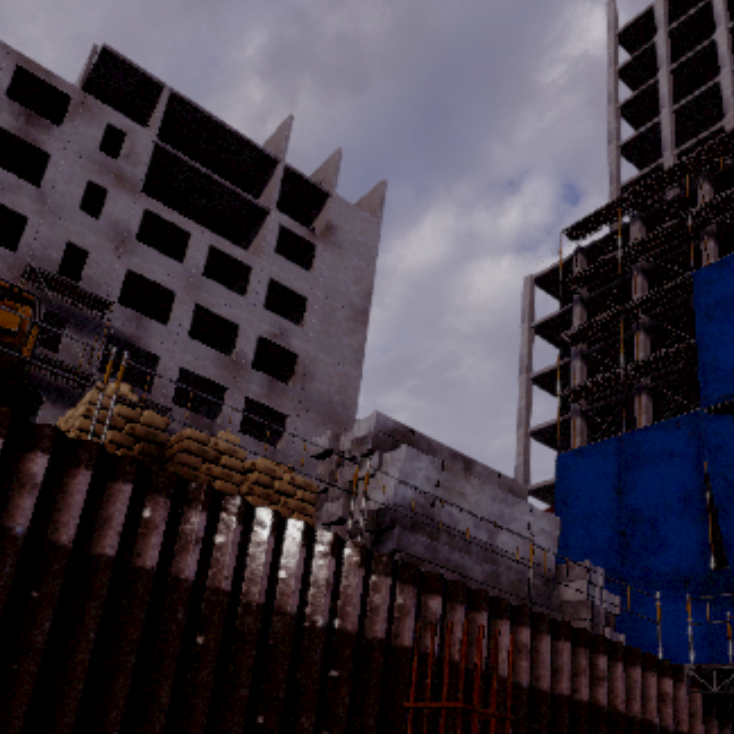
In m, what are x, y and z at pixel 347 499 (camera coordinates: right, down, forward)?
(-0.38, 2.38, 12.60)

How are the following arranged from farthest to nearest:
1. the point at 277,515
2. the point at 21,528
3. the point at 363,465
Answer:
the point at 363,465, the point at 277,515, the point at 21,528

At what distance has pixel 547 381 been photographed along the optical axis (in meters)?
49.9

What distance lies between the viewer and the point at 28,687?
6.46 m

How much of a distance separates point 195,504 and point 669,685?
1008 centimetres

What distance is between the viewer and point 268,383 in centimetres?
4056

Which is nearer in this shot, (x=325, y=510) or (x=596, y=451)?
(x=325, y=510)

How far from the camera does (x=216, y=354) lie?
38956 mm

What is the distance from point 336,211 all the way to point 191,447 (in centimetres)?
4101

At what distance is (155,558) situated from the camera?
310 inches

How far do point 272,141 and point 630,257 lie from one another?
23.6 m

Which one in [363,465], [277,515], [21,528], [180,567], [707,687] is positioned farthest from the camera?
[707,687]

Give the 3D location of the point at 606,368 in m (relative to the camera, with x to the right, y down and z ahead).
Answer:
(14.51, 0.54, 47.94)

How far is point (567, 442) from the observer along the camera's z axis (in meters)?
48.2

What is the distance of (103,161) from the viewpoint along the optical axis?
127ft

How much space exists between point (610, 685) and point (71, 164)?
35.3 m

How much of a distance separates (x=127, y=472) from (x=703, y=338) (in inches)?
1414

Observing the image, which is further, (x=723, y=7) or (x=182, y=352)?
(x=723, y=7)

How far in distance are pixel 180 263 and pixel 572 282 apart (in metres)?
24.3

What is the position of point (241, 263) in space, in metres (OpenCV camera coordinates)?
(-7.46, -5.63, 42.78)

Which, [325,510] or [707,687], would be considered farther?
[707,687]

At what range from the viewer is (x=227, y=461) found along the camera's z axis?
10.1m

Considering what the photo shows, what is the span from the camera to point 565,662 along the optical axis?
38.7ft
